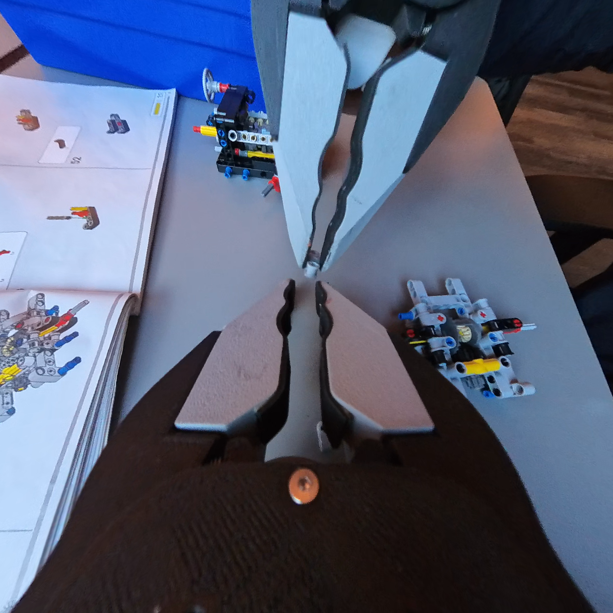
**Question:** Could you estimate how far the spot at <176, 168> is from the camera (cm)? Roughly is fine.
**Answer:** 24

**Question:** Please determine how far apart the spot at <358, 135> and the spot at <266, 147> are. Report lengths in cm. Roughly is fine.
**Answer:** 15

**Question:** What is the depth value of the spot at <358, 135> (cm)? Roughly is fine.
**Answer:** 11

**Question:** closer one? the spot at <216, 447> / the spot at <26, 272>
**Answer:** spot at <216, 447>

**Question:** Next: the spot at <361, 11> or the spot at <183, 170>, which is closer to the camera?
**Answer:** spot at <361, 11>

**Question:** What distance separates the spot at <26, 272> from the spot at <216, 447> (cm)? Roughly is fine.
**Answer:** 20

